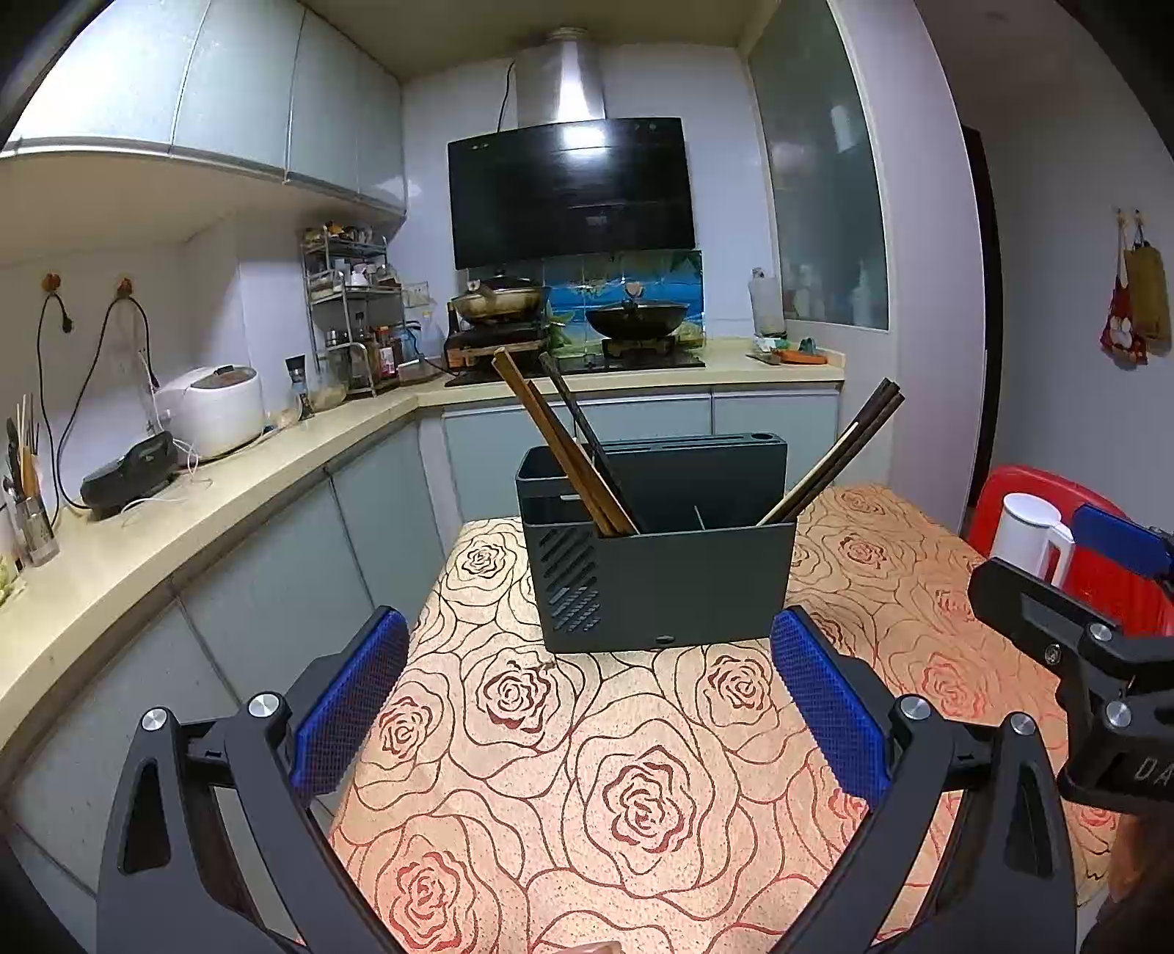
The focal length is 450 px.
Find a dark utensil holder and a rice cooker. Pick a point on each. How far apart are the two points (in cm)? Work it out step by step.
Dark utensil holder: pixel (703, 577), depth: about 33.9 cm
Rice cooker: pixel (213, 409), depth: about 74.6 cm
Difference across the image: about 95.2 cm
Depth difference = 74.6 - 33.9 = 40.7 cm
Straight-line distance = sqrt(difference across the image^2 + depth difference^2) = sqrt(95.2^2 + 40.7^2) = 103.5 cm
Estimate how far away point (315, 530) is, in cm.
73.8
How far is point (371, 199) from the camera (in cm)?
119.6
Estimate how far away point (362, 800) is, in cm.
23.0
